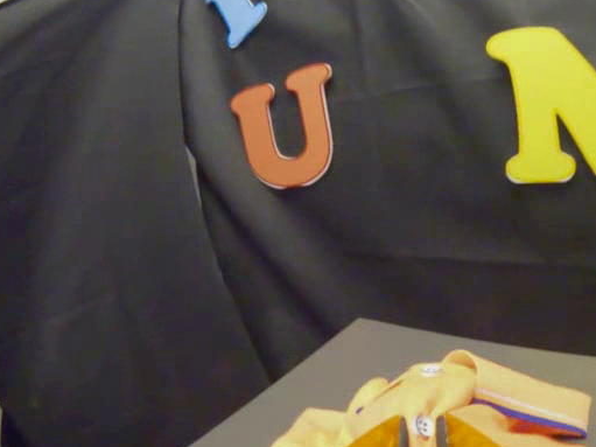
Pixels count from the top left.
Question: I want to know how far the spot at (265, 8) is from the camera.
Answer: 753 millimeters

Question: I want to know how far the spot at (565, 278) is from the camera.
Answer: 523 millimeters

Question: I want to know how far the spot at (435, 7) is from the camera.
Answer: 542 millimeters

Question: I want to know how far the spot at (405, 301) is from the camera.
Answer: 775 millimeters

